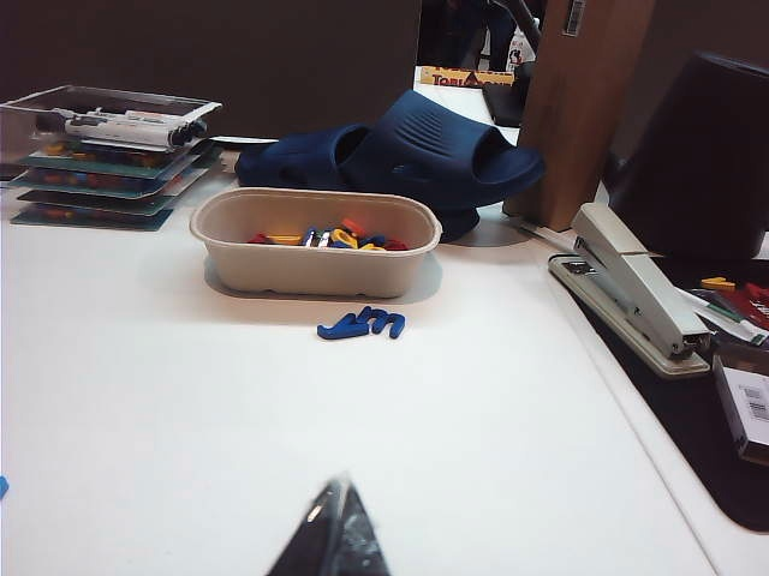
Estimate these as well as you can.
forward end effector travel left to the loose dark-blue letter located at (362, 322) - 254 mm
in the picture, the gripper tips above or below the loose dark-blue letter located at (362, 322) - below
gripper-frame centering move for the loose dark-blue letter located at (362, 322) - left by 17 mm / down by 142 mm
